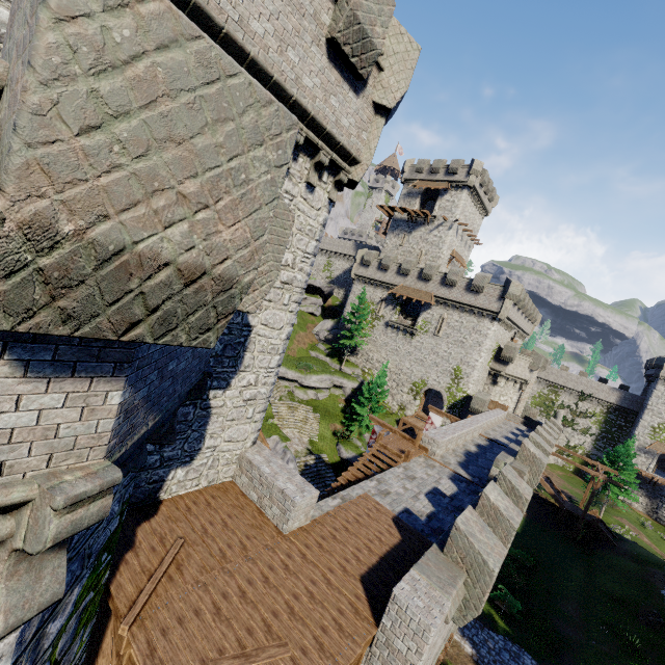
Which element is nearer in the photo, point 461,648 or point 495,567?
point 495,567

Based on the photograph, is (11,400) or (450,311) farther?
(450,311)

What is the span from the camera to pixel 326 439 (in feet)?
106

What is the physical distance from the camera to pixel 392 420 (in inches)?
1505

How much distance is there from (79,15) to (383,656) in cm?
1004

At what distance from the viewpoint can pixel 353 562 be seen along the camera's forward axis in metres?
8.73

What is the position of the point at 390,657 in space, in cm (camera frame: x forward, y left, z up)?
(687, -119, -671)

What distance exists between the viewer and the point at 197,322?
94.3 inches

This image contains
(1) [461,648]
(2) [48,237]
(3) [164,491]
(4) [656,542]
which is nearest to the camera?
(2) [48,237]

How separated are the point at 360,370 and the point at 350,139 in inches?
1408

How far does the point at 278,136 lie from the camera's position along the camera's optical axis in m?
2.23

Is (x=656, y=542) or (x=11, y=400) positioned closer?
(x=11, y=400)

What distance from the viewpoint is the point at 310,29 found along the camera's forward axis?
7242 mm

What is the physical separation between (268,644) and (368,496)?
6442 mm

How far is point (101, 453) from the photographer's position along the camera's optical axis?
273cm

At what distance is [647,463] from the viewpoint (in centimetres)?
5012

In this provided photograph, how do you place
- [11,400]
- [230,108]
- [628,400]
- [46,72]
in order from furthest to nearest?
[628,400] > [11,400] > [230,108] > [46,72]

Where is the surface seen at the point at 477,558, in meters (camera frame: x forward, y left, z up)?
(8.14, -3.55, -5.53)

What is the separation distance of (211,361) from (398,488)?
939 centimetres

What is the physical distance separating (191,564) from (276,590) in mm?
1929

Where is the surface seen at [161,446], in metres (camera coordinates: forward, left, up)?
(8.19, 4.21, -2.80)

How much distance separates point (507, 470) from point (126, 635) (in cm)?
1343

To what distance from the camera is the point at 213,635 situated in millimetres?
5973
